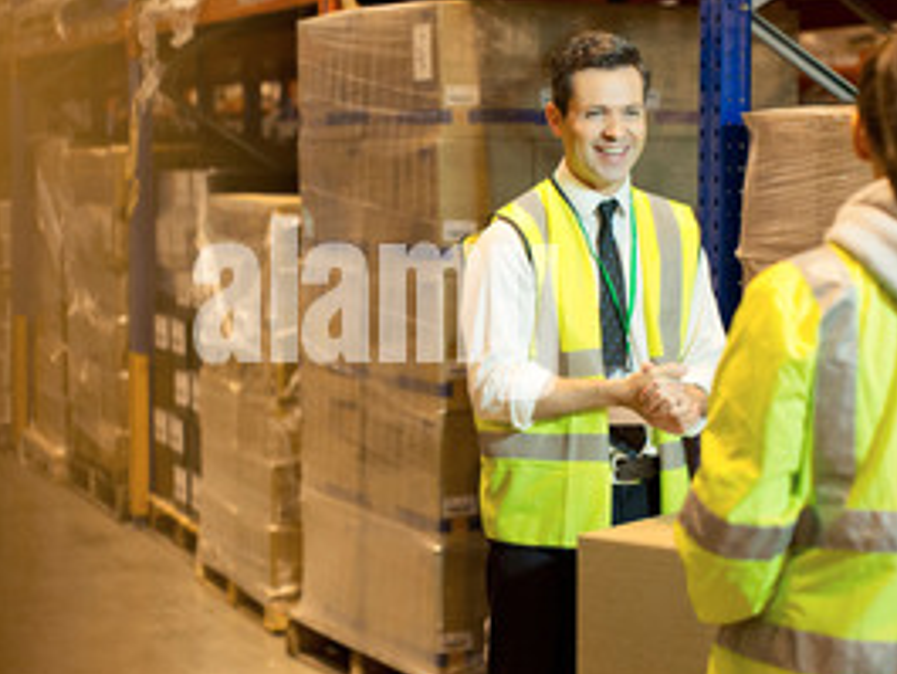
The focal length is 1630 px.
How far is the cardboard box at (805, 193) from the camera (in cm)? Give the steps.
Opposite edges: (748, 112), (748, 282)
True span ≈ 35.1 cm
Span in the image = 282 - 112 = 170 px
Distance = focal length * true span / span in the image = 1630 * 35.1 / 170 = 336.5 cm
